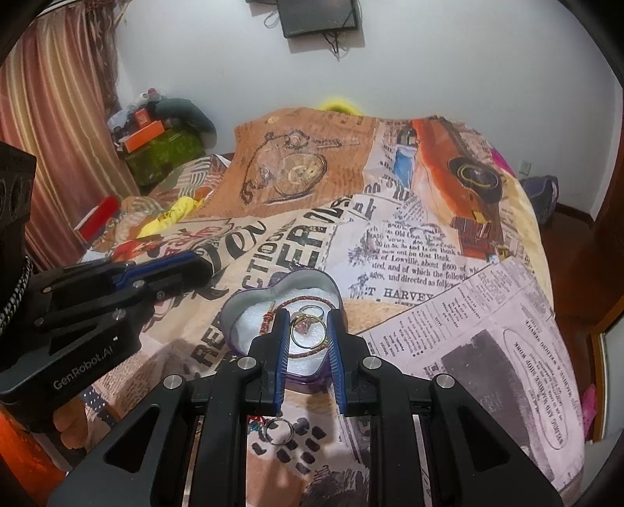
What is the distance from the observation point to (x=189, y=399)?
0.06 meters

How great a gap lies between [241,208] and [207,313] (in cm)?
34.2

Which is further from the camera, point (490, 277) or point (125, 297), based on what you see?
point (490, 277)

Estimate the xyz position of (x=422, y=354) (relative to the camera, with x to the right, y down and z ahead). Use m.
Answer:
(0.092, 0.075, 0.161)

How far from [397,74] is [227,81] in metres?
1.02

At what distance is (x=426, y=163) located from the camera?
0.49 metres

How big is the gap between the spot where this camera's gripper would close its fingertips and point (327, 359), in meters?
0.04

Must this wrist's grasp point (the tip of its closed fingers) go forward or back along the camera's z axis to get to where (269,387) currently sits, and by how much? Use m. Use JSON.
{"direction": "back", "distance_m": 0.059}

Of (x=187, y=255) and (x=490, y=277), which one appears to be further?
(x=490, y=277)

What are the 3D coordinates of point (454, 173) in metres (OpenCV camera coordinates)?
(0.350, -0.196, 0.456)

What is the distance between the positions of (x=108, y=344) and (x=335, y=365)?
92 millimetres

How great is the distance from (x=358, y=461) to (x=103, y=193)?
1965 millimetres

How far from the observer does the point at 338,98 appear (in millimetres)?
1122

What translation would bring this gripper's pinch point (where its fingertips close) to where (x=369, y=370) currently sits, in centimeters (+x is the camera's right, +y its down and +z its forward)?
(2.1, 0.2, -5.6)

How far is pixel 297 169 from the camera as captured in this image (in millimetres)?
532

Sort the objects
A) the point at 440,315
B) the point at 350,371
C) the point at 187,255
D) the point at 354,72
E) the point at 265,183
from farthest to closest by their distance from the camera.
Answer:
the point at 354,72 → the point at 265,183 → the point at 440,315 → the point at 187,255 → the point at 350,371

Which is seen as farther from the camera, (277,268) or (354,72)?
(354,72)

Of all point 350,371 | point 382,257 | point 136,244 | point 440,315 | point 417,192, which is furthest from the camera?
point 417,192

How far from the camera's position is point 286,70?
106.0 cm

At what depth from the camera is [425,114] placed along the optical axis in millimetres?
1021

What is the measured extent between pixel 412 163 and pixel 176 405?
58.1cm

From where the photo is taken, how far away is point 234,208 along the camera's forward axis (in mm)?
523

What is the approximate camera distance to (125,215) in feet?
2.61

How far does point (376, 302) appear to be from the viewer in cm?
20.7

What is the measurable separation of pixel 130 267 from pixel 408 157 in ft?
1.89

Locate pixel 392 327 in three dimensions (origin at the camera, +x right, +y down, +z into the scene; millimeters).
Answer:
(74, 58, 187)

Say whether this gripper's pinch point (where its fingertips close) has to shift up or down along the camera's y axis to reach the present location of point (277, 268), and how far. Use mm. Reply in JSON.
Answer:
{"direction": "up", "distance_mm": 26}
